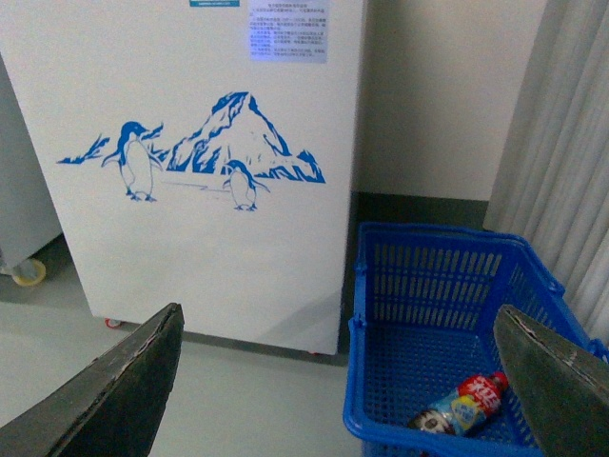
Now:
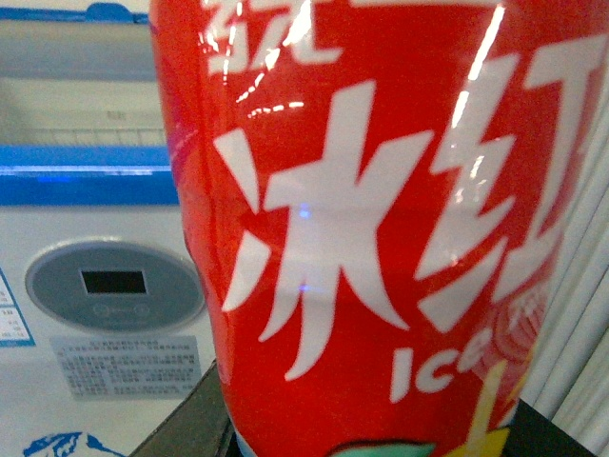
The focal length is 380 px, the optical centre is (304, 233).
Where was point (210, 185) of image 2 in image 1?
out of view
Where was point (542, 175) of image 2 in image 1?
out of view
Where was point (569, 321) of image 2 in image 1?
out of view
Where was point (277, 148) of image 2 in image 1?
out of view
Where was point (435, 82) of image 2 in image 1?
out of view
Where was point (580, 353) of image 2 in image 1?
out of view
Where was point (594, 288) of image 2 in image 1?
out of view
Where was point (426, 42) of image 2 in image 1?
out of view
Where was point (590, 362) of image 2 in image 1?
out of view
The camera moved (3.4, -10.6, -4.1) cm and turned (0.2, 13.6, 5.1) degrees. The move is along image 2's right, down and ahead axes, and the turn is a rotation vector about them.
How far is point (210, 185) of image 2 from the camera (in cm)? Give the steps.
Match in image 1: out of view, so can't triangulate
Depth by eye ~ 6.2 cm
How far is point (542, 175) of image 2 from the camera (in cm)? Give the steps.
Match in image 1: out of view, so can't triangulate
Depth by eye ~ 6.2 cm
